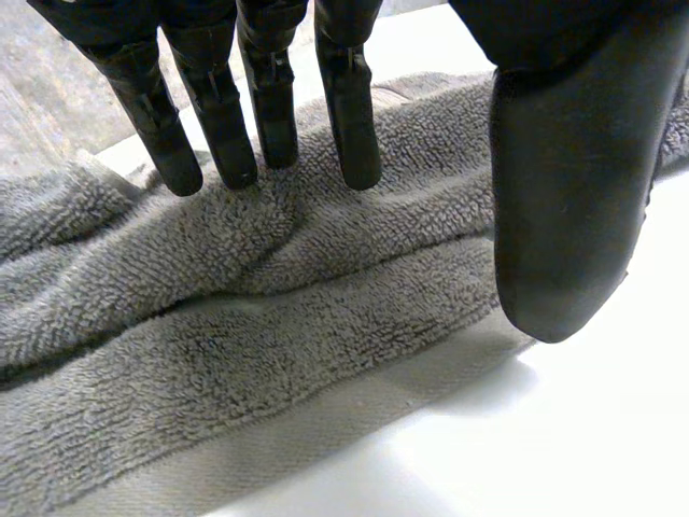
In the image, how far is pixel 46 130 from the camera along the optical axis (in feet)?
1.972

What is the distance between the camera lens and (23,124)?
581 millimetres

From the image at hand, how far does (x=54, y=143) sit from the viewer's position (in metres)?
0.610

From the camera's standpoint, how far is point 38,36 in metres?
0.574

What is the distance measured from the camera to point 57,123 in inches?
23.96

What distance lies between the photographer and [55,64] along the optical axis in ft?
1.946
